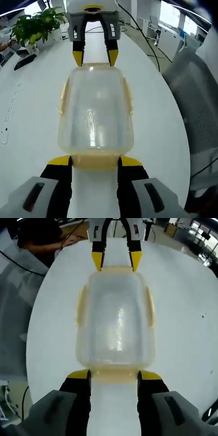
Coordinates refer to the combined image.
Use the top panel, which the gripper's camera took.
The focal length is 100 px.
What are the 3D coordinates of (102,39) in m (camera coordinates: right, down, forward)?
(-0.020, -0.414, 0.466)

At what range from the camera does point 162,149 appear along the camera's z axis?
0.196 metres

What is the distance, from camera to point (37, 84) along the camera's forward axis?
0.902 feet

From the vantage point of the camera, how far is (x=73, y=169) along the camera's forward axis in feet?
0.537

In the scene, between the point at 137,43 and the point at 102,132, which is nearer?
the point at 102,132

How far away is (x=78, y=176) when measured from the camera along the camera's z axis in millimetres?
157

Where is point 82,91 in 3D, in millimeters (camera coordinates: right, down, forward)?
(-61, -40, 210)

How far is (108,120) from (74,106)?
0.081m

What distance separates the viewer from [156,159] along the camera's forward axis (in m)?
0.183

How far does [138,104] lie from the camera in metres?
0.252

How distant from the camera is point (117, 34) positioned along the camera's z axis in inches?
5.53

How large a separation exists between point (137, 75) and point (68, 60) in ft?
0.926

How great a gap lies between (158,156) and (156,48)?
326.6cm

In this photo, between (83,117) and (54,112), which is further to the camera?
(54,112)

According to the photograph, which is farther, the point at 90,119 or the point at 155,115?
the point at 155,115

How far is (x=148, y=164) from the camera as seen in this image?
0.179m

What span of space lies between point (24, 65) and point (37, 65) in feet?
0.494
